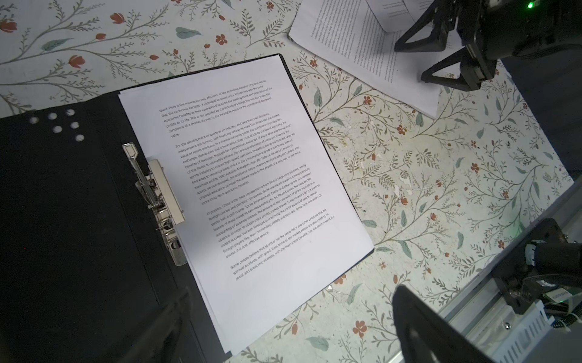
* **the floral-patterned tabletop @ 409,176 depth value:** 0.332 meters.
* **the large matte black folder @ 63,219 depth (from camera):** 0.202 meters.
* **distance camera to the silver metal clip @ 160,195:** 0.214 meters.
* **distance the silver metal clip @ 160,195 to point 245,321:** 0.158 meters.
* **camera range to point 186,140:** 0.247 meters.
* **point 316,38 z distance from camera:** 0.343 meters.
